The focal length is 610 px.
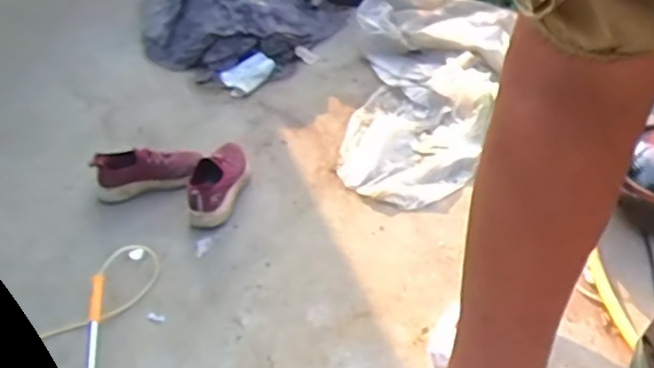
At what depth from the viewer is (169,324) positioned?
1.171 m

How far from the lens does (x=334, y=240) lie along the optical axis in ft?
4.327

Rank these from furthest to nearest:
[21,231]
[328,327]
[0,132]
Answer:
[0,132], [21,231], [328,327]

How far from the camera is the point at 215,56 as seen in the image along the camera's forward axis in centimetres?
190.3

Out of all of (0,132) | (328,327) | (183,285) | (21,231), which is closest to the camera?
(328,327)

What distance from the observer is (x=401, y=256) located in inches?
49.05

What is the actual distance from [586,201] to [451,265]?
894 millimetres

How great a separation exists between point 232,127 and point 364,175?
18.79 inches

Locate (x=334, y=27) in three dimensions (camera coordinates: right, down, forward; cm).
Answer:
(2.5, -52.1, 202.2)

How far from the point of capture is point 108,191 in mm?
1454

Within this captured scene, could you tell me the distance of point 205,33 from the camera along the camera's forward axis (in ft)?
6.304

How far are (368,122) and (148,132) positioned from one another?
23.91 inches

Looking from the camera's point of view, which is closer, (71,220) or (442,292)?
(442,292)

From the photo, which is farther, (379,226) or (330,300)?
(379,226)

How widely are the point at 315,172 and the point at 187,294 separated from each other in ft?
1.441

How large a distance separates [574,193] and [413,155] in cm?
118.7

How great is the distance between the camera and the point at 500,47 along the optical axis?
1651mm

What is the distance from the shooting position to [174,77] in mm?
1894

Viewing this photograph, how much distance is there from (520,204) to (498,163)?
0.087 ft

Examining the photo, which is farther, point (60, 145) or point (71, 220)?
point (60, 145)

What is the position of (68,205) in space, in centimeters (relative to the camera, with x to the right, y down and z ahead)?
(-62.7, 5.3, 148.0)

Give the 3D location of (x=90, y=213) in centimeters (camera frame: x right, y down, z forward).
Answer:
(-56.8, 7.1, 146.2)

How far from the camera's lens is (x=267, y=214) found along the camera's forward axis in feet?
4.569
